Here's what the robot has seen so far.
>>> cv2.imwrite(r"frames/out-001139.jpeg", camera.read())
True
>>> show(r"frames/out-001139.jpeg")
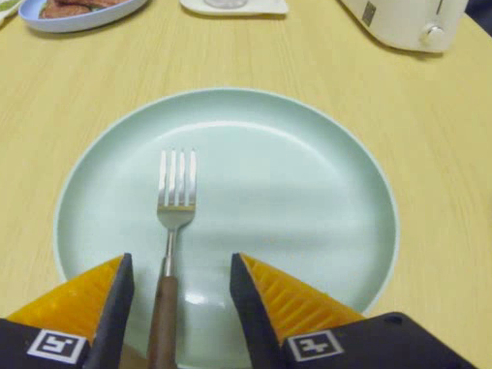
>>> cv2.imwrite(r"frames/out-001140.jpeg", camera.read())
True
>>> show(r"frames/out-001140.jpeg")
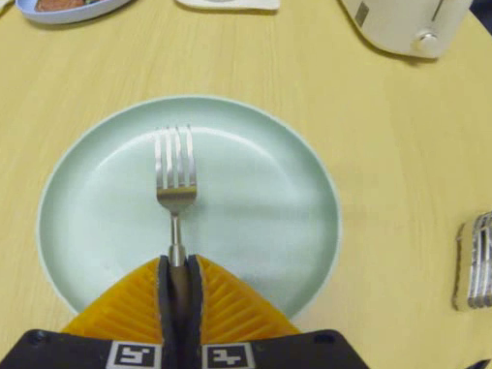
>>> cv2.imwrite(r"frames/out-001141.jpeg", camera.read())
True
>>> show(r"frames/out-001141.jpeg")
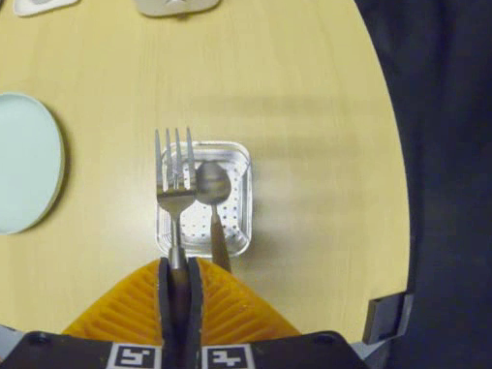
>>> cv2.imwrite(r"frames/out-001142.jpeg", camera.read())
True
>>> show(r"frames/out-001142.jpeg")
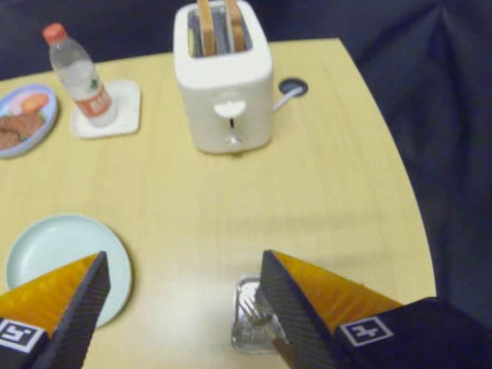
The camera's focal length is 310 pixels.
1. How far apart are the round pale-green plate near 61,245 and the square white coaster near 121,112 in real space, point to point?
29.5 centimetres
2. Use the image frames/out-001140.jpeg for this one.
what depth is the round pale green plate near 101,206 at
20.5 centimetres
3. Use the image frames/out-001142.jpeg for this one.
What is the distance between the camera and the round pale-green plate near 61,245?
38.9 centimetres
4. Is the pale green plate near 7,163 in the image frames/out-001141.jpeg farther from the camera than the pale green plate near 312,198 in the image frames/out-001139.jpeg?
yes
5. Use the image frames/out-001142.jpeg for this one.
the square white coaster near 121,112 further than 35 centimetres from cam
yes
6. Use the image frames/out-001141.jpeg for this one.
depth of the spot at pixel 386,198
35.3 centimetres
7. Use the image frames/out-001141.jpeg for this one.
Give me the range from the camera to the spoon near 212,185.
32.1 centimetres
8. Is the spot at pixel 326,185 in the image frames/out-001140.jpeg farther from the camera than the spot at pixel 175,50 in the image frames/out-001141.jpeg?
no
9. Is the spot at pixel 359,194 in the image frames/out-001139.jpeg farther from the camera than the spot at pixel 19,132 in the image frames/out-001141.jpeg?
no
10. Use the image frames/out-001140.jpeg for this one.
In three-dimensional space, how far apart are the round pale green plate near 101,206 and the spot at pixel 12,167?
9.8 centimetres
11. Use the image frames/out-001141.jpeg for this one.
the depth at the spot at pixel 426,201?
42.1 centimetres
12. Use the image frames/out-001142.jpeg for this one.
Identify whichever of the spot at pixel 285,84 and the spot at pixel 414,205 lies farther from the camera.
the spot at pixel 285,84
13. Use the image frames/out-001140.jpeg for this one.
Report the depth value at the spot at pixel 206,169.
22.9 centimetres
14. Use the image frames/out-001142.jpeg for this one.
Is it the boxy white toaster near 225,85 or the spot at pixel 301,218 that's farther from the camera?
the spot at pixel 301,218
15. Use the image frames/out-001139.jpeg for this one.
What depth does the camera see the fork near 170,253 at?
16.4 centimetres
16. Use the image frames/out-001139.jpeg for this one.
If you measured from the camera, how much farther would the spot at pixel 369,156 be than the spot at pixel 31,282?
4.8 centimetres
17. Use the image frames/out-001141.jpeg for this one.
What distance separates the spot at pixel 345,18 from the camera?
38.1 centimetres
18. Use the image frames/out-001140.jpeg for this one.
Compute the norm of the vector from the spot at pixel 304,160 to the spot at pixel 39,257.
19.5 centimetres
